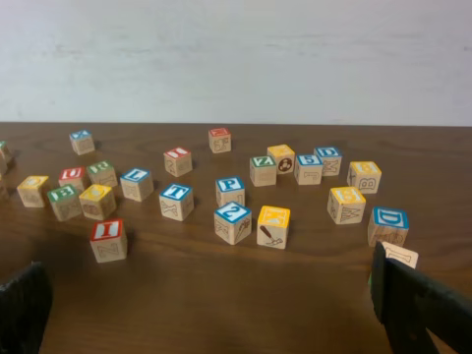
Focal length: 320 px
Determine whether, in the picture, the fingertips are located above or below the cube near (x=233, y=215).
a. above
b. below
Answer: b.
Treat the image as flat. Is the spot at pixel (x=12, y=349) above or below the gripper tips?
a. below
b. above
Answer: a.
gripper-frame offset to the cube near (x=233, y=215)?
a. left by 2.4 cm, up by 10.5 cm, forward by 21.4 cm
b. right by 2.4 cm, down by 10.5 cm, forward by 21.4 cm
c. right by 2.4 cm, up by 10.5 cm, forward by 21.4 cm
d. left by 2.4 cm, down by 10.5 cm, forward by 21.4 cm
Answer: b.
